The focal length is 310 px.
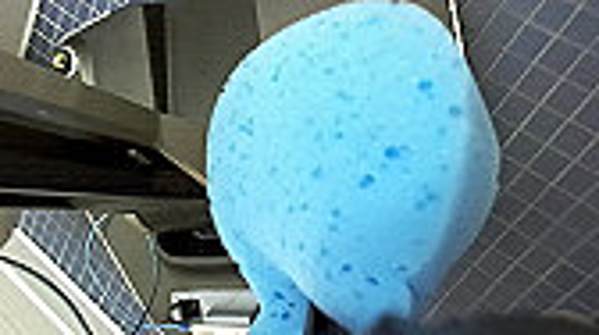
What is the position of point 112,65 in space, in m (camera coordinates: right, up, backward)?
(-0.293, 0.171, -0.508)

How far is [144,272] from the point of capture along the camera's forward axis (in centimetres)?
48.5

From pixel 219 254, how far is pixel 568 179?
0.628 meters

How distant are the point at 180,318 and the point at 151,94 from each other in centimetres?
34.0

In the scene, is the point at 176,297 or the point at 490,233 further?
the point at 490,233

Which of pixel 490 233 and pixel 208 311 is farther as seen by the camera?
pixel 490 233

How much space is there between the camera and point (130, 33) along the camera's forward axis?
0.493 m

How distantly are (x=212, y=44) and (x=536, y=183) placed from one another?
24.80 inches

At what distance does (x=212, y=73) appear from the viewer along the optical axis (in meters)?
0.472

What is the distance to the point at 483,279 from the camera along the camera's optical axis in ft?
2.088

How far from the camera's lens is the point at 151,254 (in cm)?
47.7

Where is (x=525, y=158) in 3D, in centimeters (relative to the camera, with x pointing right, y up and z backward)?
(44.0, 2.2, -57.9)

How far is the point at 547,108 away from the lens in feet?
1.821

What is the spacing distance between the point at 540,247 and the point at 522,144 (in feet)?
0.672

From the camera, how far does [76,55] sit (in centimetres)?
52.4

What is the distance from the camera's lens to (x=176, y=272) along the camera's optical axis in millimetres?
463

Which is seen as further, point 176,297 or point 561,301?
point 561,301

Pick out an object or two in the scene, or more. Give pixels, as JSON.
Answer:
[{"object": "sponge", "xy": [358, 155]}]
